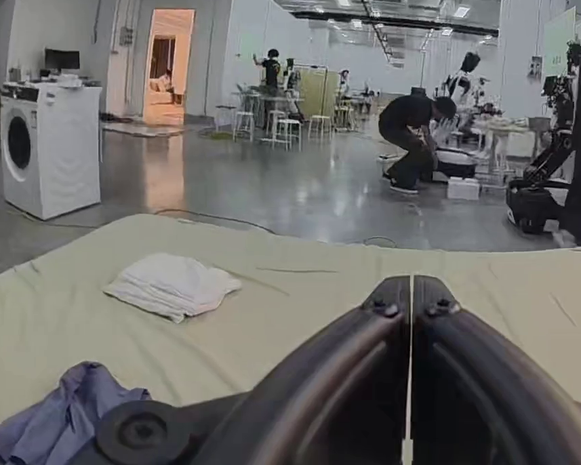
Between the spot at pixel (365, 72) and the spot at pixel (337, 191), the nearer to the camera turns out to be the spot at pixel (337, 191).
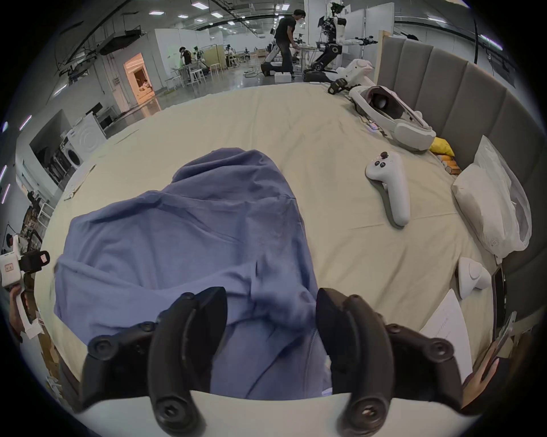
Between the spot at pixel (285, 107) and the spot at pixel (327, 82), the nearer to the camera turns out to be the spot at pixel (285, 107).
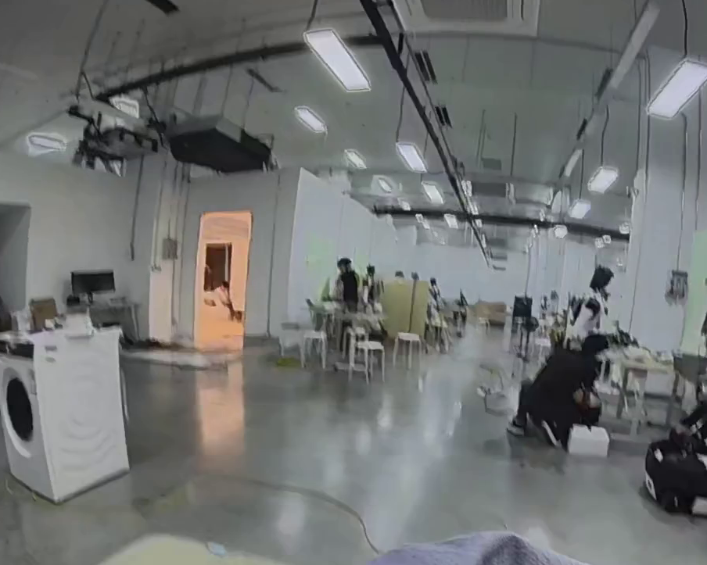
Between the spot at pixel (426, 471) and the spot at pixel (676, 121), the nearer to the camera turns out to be the spot at pixel (426, 471).
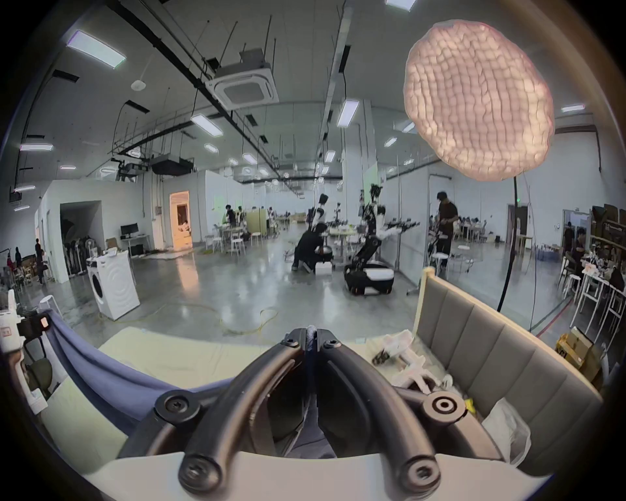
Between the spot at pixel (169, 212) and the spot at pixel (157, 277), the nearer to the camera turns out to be the spot at pixel (157, 277).
